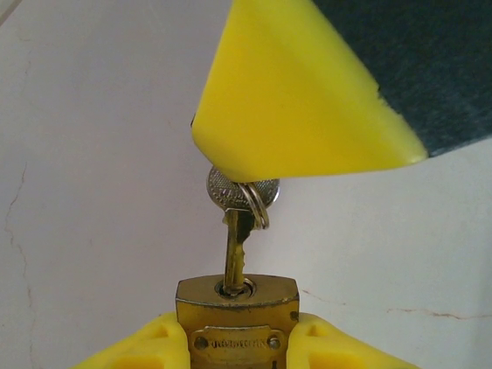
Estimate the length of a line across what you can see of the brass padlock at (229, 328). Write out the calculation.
Real span ~ 2.6 cm
Endpoints: (183, 328), (291, 328)
Span in the image = 291 - 183 = 108 px
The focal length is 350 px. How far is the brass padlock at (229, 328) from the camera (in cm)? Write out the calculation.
Distance from the camera = focal length * real span / span in the image = 350 * 2.6 / 108 = 8.4 cm
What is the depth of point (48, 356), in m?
0.240
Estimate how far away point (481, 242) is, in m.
0.198
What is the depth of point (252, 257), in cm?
23.2
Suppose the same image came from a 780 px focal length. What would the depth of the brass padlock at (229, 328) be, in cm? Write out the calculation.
Distance from the camera = focal length * real span / span in the image = 780 * 2.6 / 108 = 18.8 cm
